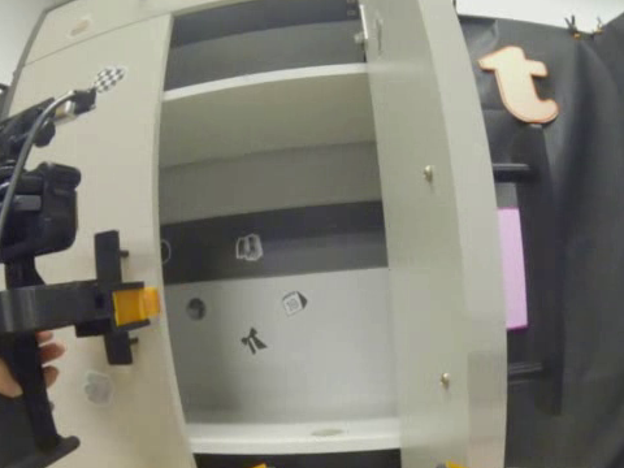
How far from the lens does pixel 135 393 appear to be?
388 millimetres

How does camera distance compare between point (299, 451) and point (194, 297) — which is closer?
point (299, 451)

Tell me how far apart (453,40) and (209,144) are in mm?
518

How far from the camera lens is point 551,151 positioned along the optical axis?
0.90 metres

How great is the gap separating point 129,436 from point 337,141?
545 millimetres

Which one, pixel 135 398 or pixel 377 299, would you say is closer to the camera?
pixel 135 398

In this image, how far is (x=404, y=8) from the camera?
0.18m

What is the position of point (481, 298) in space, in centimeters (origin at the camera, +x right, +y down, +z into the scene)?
(5.6, 2.3, 12.7)

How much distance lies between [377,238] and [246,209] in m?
0.22

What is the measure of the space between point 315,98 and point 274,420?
48.8cm

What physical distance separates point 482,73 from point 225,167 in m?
0.73

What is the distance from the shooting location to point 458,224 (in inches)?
5.25

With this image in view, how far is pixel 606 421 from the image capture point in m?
0.76

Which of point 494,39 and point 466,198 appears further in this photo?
point 494,39

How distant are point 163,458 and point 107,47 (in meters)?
0.57

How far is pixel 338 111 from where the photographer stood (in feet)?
1.72

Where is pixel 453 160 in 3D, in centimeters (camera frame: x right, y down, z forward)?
(4.7, -3.0, 13.6)

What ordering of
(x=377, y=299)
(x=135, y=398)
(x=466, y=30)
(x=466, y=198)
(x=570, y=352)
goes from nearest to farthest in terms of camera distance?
(x=466, y=198) < (x=135, y=398) < (x=377, y=299) < (x=570, y=352) < (x=466, y=30)

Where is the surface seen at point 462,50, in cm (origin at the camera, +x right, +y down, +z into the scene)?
(5.5, -8.5, 14.2)

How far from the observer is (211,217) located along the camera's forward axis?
2.251 feet

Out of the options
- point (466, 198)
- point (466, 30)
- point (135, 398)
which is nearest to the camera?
point (466, 198)

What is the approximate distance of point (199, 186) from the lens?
68.9 cm

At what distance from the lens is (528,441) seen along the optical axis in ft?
2.61
